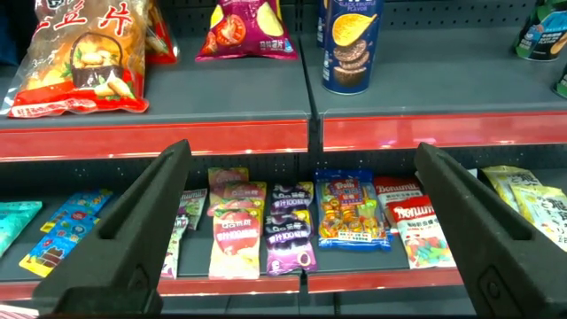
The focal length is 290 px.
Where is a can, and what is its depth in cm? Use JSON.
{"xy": [353, 14], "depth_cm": 32.9}
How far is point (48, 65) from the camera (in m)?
0.381
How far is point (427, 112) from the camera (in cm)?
35.1
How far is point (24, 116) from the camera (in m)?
0.374
